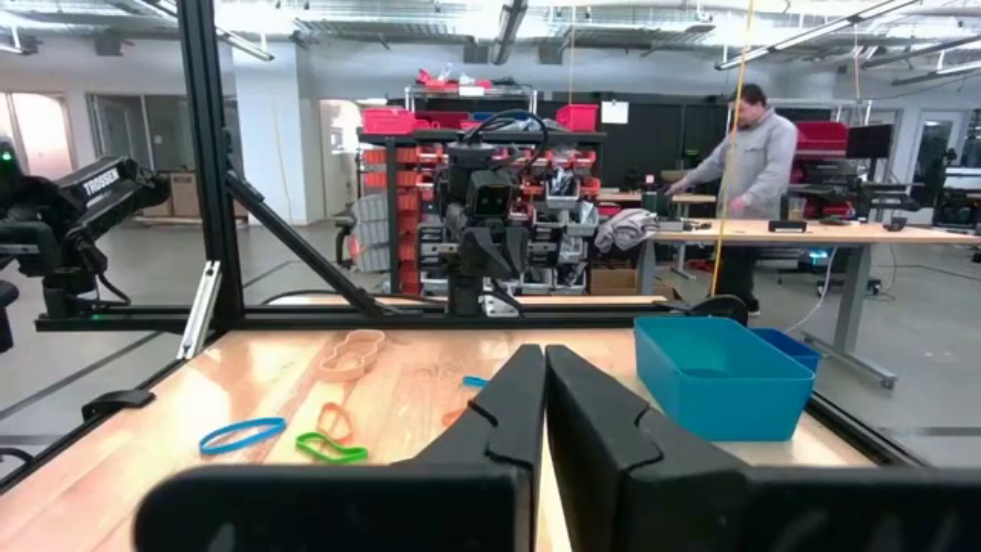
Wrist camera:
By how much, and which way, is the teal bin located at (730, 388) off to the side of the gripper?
My estimate is 20.7 centimeters right.
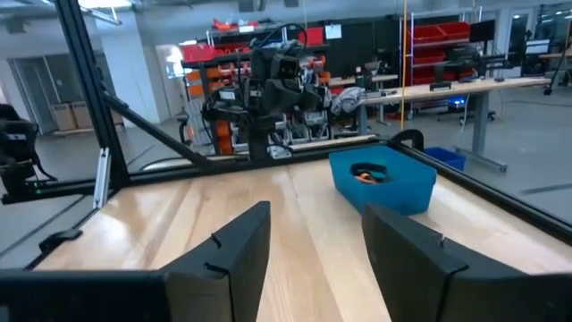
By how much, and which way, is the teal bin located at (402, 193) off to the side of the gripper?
My estimate is 16.3 centimeters right.
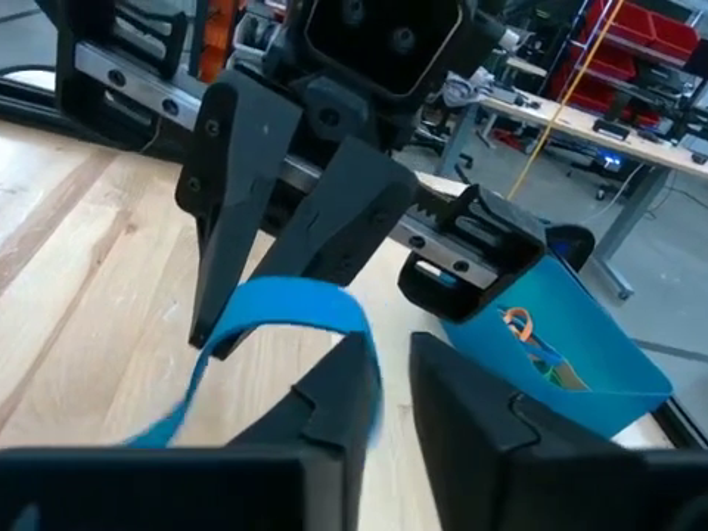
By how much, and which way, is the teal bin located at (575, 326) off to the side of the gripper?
My estimate is 21.6 centimeters right.
